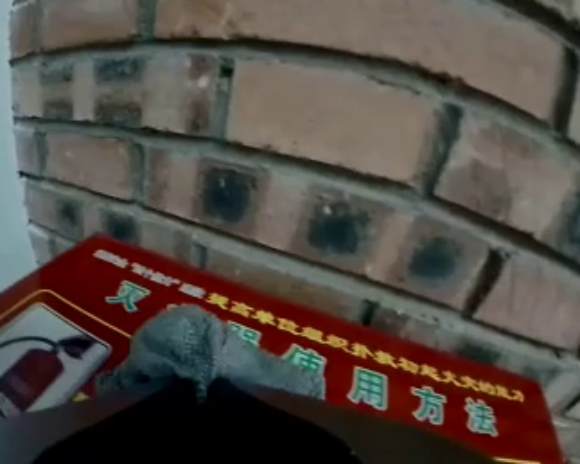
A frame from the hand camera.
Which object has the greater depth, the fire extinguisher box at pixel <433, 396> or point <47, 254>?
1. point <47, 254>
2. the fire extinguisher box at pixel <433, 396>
1.
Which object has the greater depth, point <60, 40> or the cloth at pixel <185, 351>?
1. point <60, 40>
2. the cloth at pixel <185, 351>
1.
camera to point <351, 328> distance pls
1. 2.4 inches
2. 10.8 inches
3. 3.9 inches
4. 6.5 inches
4.
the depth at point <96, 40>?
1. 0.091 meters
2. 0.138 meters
2.
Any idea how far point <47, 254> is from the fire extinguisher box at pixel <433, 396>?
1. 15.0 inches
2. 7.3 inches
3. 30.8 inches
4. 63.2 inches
1.
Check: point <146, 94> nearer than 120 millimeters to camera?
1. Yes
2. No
2.
